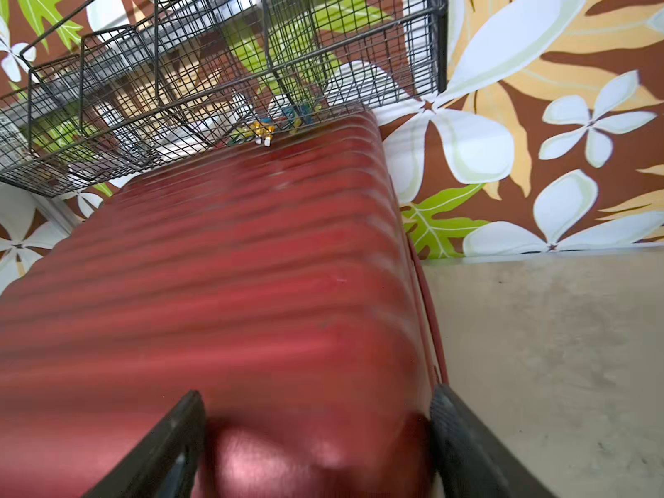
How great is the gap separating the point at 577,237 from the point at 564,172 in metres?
0.10

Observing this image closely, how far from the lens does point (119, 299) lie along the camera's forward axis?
0.16 m

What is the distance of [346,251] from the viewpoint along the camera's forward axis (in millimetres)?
144

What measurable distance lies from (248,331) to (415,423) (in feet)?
0.24

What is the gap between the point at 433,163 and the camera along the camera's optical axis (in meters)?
0.40

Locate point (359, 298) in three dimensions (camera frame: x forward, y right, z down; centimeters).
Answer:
(12.4, 1.1, 2.0)

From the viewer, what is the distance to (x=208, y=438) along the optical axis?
9.5cm

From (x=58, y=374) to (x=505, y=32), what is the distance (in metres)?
0.45

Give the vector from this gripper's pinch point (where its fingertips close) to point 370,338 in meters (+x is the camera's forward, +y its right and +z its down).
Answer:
(0.013, 0.022, -0.018)

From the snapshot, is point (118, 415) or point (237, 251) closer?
point (118, 415)

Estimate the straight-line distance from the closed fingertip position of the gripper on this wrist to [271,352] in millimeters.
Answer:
28

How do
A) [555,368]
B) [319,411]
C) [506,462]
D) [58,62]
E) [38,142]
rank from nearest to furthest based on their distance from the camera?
[506,462] < [319,411] < [555,368] < [58,62] < [38,142]

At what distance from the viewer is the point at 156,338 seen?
13.4cm

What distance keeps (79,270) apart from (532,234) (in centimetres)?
55.0

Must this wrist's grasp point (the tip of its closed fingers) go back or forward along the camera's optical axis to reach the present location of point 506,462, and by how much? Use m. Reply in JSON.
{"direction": "back", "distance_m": 0.030}

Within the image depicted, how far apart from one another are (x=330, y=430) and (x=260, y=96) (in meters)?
0.40

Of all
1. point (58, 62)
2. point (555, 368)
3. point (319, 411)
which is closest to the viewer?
point (319, 411)

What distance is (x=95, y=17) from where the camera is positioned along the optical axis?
355mm

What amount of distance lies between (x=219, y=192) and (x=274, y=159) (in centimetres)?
5.9

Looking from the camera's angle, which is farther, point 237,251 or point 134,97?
point 134,97

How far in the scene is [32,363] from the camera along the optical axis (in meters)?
0.14

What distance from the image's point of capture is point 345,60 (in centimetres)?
33.4

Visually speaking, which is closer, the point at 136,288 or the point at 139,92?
the point at 136,288

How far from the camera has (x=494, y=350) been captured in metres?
0.34

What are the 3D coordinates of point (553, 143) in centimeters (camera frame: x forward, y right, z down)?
(36.1, 26.5, -11.9)

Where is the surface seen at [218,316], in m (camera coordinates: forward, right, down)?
(0.133, -0.057, 0.031)

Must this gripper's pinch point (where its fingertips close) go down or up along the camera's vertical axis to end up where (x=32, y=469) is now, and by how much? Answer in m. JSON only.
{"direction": "down", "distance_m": 0.035}
